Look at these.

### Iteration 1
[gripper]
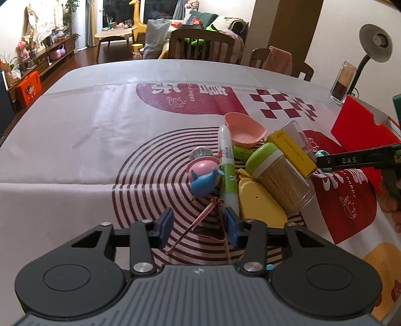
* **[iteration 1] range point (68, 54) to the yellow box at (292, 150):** 4496 millimetres
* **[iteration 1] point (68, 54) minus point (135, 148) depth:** 2491 millimetres

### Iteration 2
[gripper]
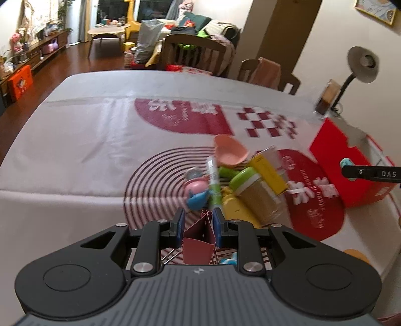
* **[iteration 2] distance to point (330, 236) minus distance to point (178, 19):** -2863 millimetres
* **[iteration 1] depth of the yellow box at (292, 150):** 211 millimetres
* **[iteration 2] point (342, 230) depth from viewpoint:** 287 millimetres
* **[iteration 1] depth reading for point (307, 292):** 41 millimetres
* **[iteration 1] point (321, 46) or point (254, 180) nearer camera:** point (254, 180)
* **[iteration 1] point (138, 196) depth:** 188 millimetres
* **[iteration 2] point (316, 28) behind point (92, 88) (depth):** 409 millimetres
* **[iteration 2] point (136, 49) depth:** 2063 millimetres
